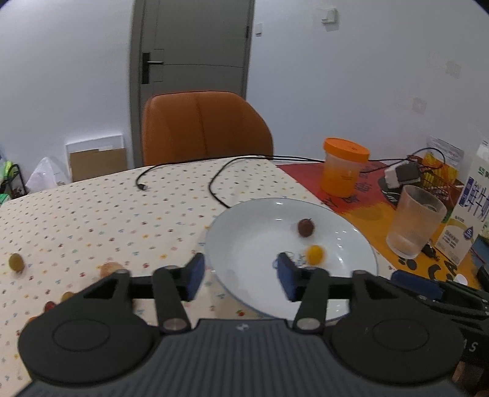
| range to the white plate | 11.8 inches |
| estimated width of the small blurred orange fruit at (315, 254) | 1.0 inches |
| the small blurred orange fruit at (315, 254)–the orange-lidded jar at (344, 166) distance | 9.3 inches |
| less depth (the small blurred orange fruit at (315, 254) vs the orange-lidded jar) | the small blurred orange fruit |
